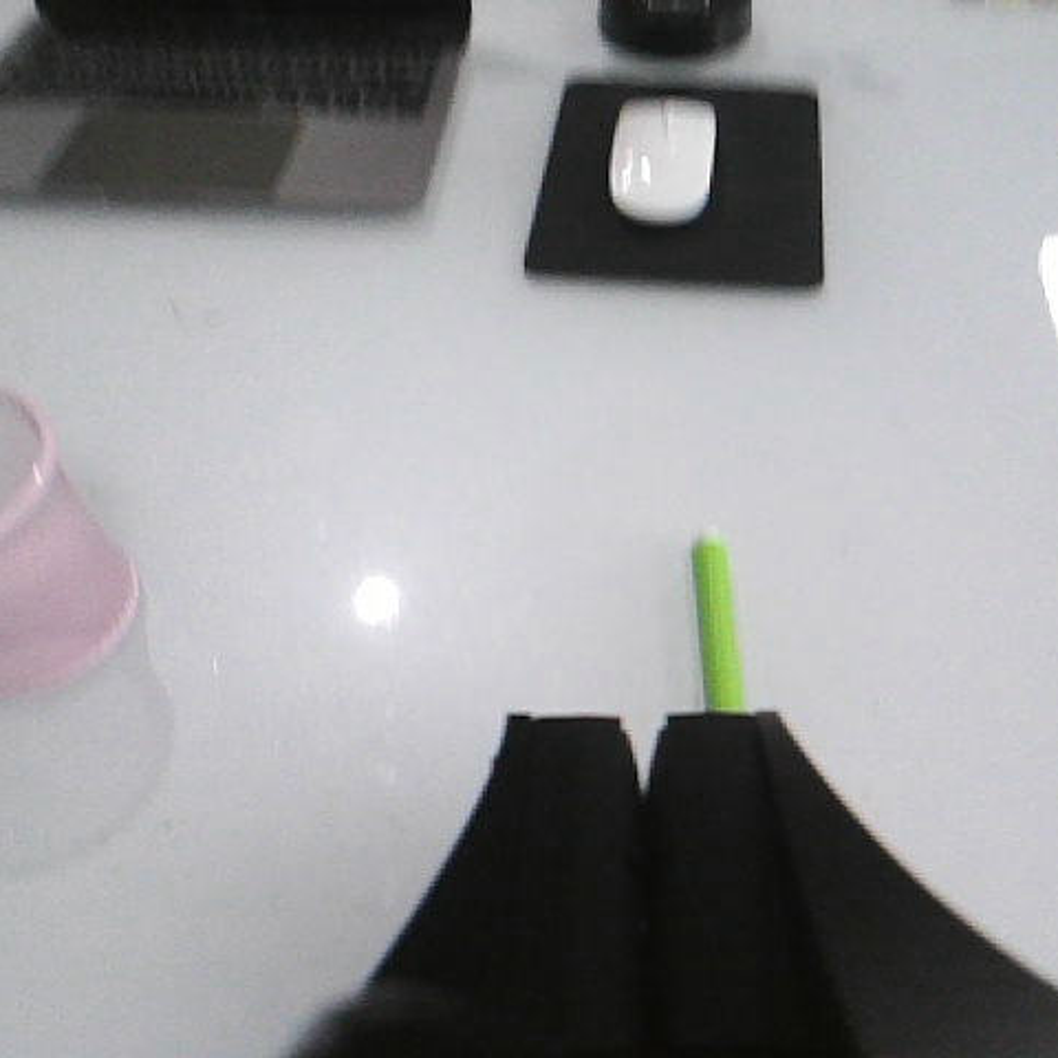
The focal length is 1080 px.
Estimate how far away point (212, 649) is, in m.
0.443
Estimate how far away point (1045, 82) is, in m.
0.681
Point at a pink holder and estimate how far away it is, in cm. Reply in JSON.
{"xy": [31, 594], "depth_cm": 39.2}
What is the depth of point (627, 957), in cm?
8.0
